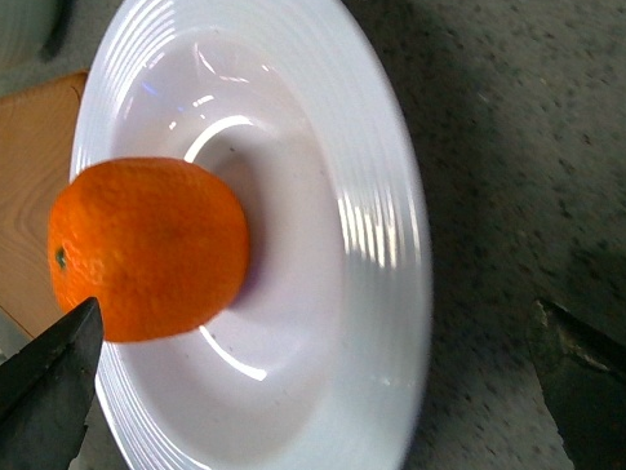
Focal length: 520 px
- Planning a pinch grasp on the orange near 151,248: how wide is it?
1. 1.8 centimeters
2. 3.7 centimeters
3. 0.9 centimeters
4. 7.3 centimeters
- 4. 7.3 centimeters
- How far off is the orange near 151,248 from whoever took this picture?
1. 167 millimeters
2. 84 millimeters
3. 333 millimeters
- 1. 167 millimeters
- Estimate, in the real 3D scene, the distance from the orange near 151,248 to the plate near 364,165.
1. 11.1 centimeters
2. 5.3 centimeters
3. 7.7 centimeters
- 3. 7.7 centimeters
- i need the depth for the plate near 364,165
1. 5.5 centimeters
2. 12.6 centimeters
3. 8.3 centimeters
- 2. 12.6 centimeters
